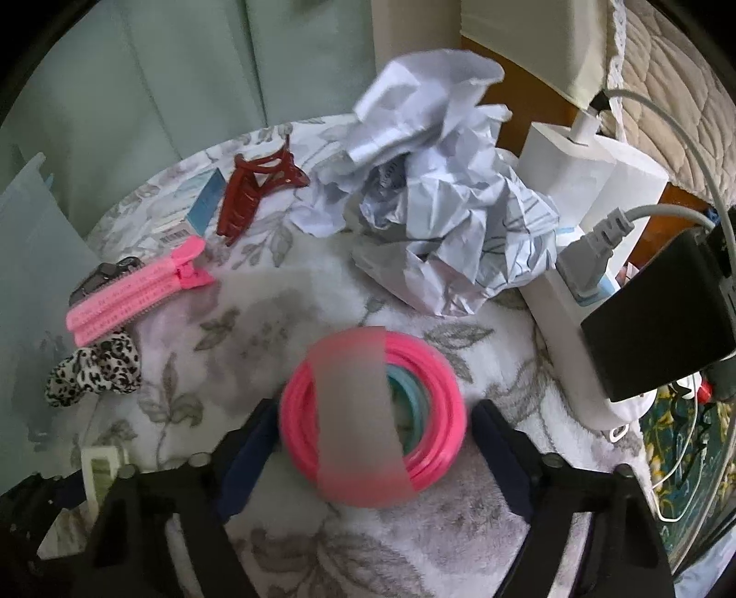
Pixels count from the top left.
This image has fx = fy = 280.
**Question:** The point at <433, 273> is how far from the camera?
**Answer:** 98 mm

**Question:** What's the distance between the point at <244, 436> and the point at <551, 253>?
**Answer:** 122 mm

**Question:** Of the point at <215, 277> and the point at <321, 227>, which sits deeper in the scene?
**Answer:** the point at <215, 277>

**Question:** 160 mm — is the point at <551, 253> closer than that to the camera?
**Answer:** yes

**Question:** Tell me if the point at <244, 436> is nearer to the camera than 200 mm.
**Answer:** yes

